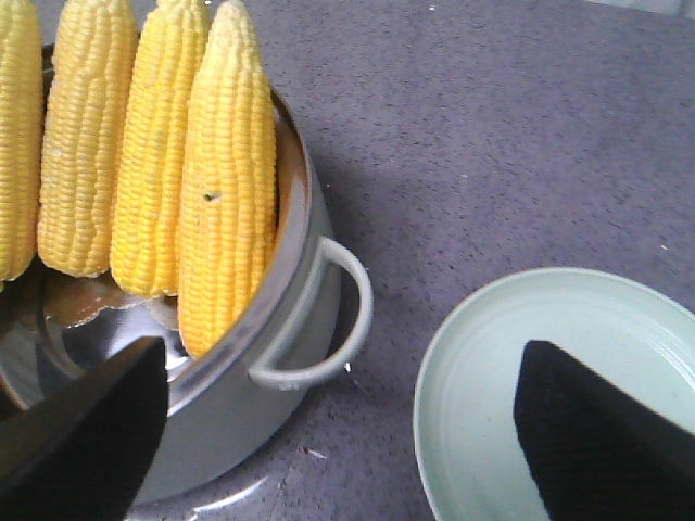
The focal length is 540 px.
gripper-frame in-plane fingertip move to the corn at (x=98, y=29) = Left: 125 mm / up: 73 mm
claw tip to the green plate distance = 276 mm
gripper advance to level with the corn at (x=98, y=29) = 199 mm
